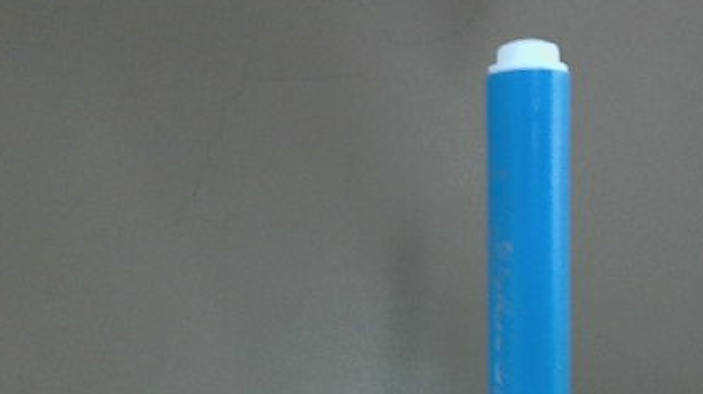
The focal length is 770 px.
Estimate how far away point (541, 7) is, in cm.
33.7
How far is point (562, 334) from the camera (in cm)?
14.0
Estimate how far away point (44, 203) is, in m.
0.354
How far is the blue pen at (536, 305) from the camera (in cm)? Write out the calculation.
Actual size ≈ 1.4 cm
Opposite edges: (489, 305), (567, 305)
Size in the image = 567 - 489 = 78 px
Depth = focal length · actual size / size in the image = 770 · 1.4 / 78 = 13.8 cm
